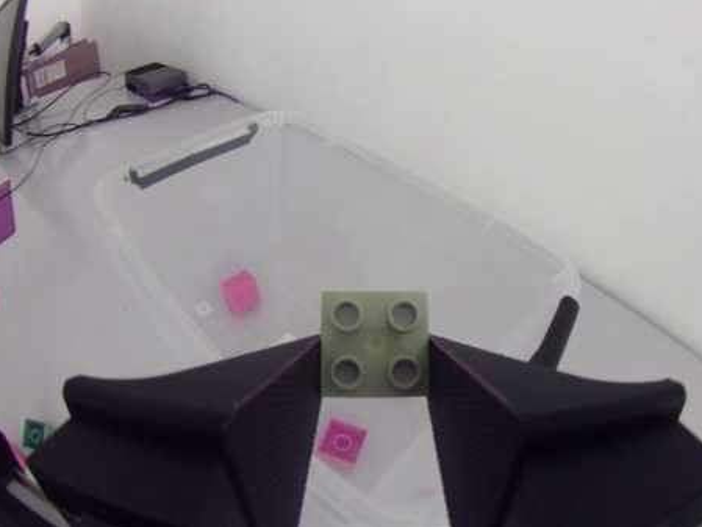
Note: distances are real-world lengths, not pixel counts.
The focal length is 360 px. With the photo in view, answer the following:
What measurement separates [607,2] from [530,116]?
0.193 meters

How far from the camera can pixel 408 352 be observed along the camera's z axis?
0.096 m

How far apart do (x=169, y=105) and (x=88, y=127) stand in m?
0.224

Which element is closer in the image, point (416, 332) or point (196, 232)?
point (416, 332)

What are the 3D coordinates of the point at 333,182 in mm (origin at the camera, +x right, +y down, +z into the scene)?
(-15, -66, 286)

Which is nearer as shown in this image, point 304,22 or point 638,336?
point 638,336

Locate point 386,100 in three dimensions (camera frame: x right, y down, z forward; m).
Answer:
(0.054, -0.259, 0.523)

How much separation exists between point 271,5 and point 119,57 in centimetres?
118.7

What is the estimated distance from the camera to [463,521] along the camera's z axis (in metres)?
0.060

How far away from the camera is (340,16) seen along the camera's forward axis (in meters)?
0.484

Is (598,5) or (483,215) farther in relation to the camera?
(598,5)

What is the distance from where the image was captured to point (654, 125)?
283mm

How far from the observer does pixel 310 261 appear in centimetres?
35.5

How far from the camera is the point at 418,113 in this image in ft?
1.643

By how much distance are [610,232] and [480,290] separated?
0.311 meters

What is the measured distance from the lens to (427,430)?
284 mm

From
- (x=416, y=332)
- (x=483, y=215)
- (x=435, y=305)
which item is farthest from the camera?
(x=435, y=305)

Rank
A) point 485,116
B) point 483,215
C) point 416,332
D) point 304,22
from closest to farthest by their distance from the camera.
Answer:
point 416,332 < point 483,215 < point 485,116 < point 304,22

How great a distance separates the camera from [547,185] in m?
0.425

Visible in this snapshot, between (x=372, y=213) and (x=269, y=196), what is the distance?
0.383ft

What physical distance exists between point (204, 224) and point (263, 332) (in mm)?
119

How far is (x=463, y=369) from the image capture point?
66 mm

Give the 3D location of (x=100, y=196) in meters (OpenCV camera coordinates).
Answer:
(-0.166, -0.042, 0.190)
